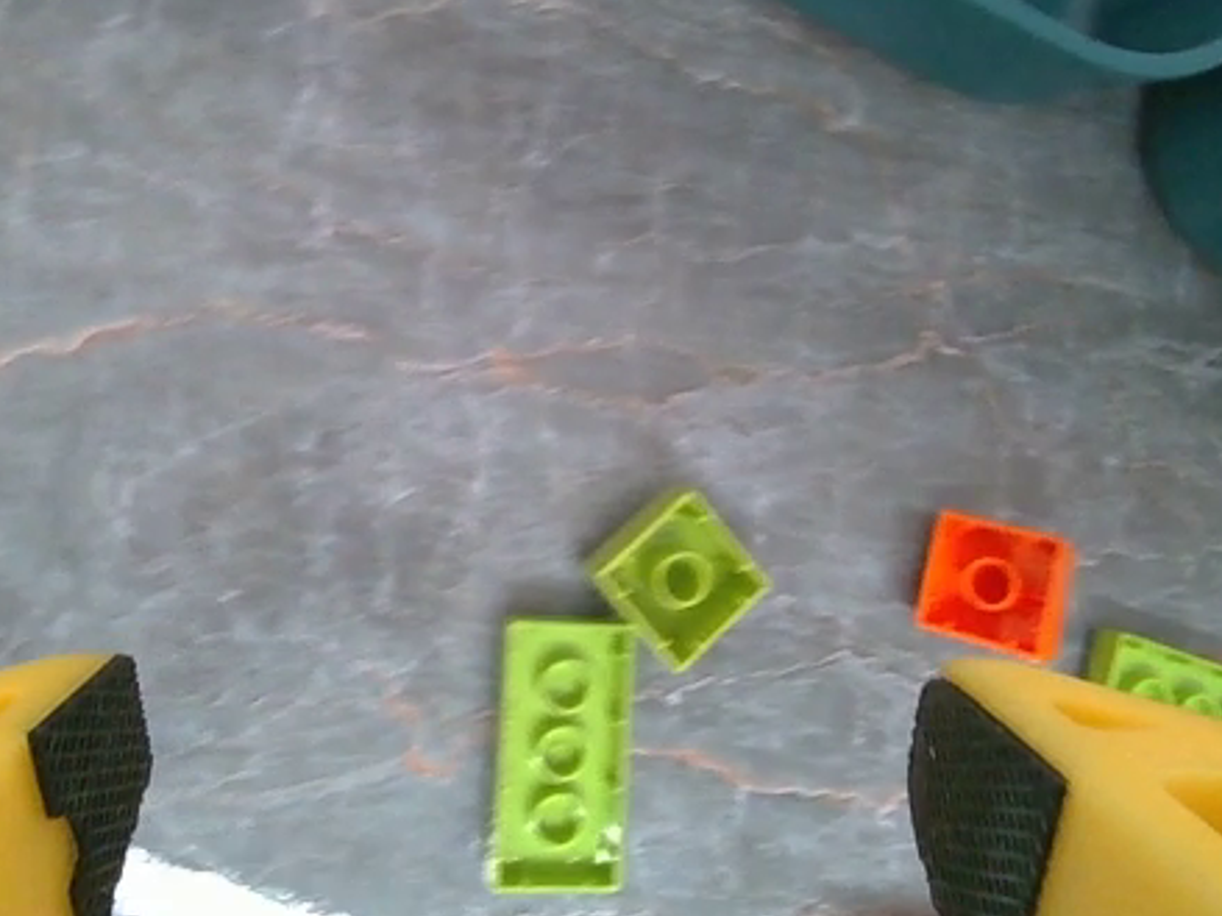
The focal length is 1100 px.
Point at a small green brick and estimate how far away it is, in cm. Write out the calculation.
Pixel: (675, 569)
Edges: (629, 520), (728, 626)
Span in the image = √((728 − 629)² + (626 − 520)²) = 145 px
Real span ≈ 3.5 cm
Depth = focal length × real span / span in the image = 1100 × 3.5 / 145 = 26.6 cm
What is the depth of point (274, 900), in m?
0.263
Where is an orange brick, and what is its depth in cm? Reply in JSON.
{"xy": [995, 583], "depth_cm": 28.6}
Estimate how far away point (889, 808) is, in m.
0.294
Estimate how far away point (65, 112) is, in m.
0.274
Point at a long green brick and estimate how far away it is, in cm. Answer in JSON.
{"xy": [1131, 664], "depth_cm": 30.3}
